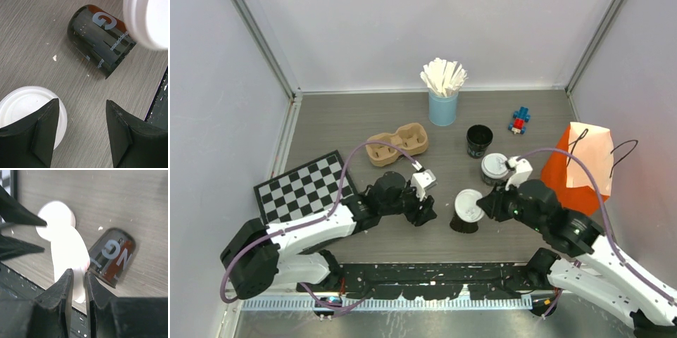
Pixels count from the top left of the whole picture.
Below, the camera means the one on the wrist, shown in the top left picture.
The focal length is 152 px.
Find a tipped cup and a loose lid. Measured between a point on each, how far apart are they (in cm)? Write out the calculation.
Tipped cup: at (99, 42), depth ≈ 19.7 cm
Loose lid: at (24, 108), depth ≈ 19.7 cm
Difference in the image plane ≈ 13.1 cm
Depth difference = 19.7 - 19.7 = 0.0 cm
Total distance = √(difference in the image plane² + depth difference²) = √(13.1² + 0.0²) = 13.1 cm
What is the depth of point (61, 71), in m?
0.252
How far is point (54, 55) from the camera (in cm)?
25.3
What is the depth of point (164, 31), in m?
0.115
